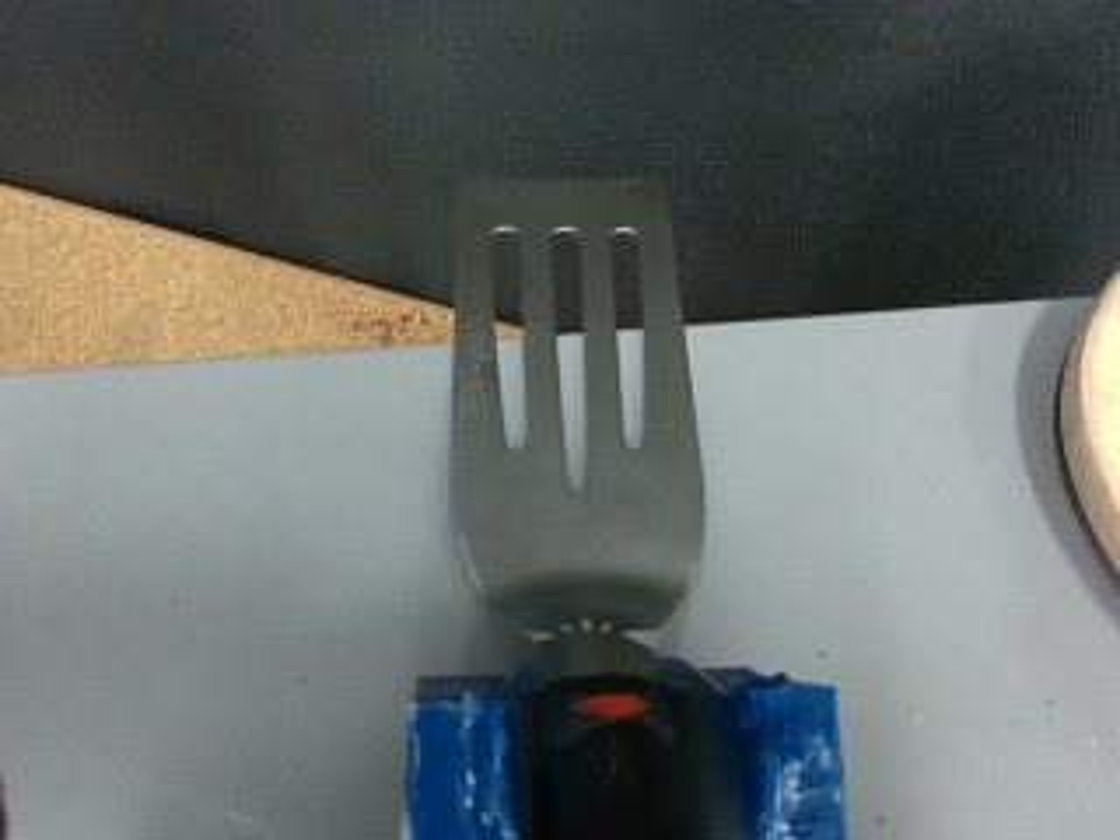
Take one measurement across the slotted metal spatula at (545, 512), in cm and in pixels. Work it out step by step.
Actual span: about 4.1 cm
Edge pixels: (452, 515), (701, 507)
Span in the image = sqrt((701 - 452)^2 + (515 - 507)^2) = 249 px
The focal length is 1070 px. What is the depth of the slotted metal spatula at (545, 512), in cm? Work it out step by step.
Depth = focal length * actual span / span in the image = 1070 * 4.1 / 249 = 17.6 cm
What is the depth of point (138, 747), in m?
0.157
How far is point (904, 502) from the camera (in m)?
0.186
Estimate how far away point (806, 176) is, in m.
0.381
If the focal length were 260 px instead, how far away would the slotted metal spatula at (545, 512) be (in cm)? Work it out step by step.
Depth = focal length * actual span / span in the image = 260 * 4.1 / 249 = 4.3 cm
